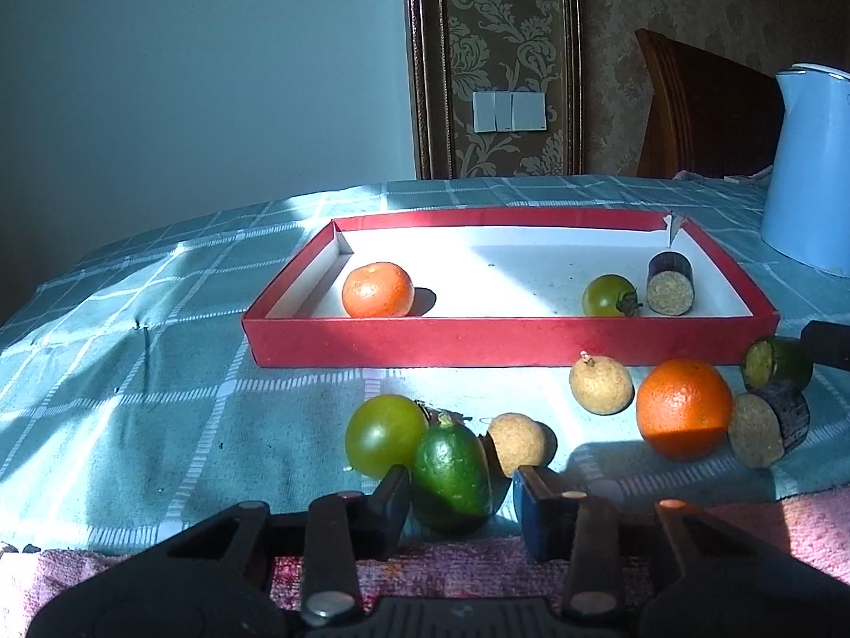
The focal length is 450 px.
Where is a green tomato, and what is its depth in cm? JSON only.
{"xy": [386, 429], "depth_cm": 16.4}
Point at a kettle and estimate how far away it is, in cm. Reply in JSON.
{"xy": [823, 211], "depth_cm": 34.0}
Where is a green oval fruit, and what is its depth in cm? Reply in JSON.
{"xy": [449, 472], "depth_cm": 14.6}
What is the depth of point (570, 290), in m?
0.311
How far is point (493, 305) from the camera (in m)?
0.295
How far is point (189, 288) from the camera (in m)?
0.361
